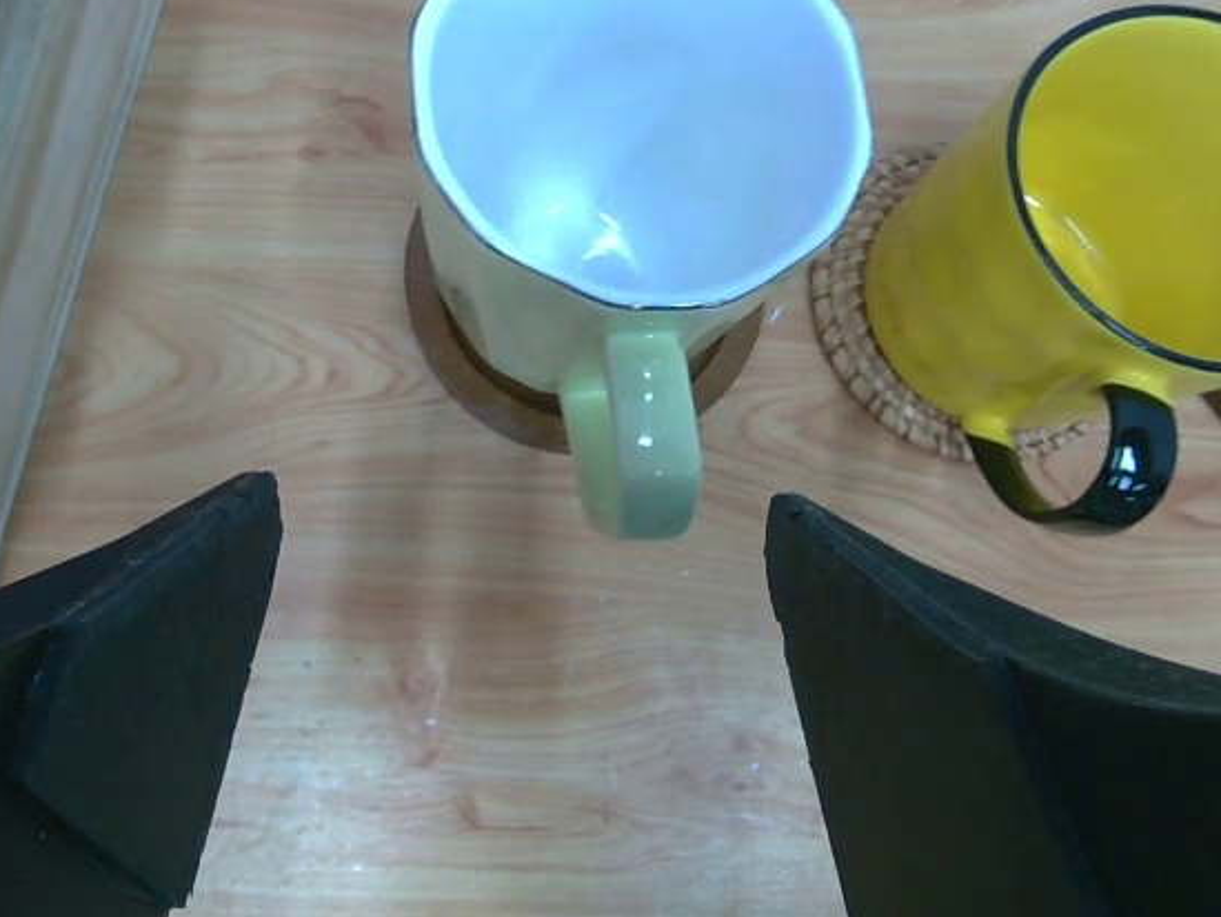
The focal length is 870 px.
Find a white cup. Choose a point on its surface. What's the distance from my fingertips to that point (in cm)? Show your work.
Where the fingertips would meet: at (520, 506), depth: about 14.9 cm
White cup: at (633, 103), depth: about 20.2 cm
Ahead = object depth - fingertip depth = 20.2 - 14.9 = 5.3 cm
Right of the fingertips: about 2.6 cm
Down from the fingertips: about -8.8 cm
Straight-line distance = sqrt(ahead^2 + right^2 + down^2) = sqrt(5.3^2 + 2.6^2 + (-8.8)^2) = 10.6 cm
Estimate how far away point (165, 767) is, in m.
0.105
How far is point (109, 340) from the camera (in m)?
0.259
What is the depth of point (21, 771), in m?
0.075
